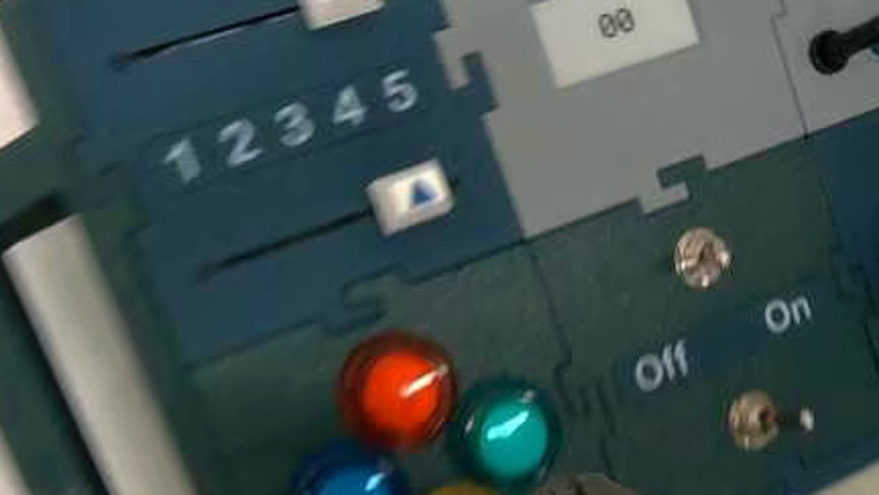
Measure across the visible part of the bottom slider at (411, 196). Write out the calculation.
Physical size ~ 2.1 cm
Edge pixels: (375, 211), (447, 183)
Size in pixels = sqrt((447 - 375)**2 + (211 - 183)**2) = 77 px
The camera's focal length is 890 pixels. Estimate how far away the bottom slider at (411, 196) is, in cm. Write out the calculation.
Depth = focal length * physical size / size in pixels = 890 * 2.1 / 77 = 24.3 cm
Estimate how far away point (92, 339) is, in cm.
30.0
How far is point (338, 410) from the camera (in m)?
0.239
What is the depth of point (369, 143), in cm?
23.9
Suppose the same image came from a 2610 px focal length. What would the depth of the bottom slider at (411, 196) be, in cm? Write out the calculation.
Depth = focal length * physical size / size in pixels = 2610 * 2.1 / 77 = 71.2 cm
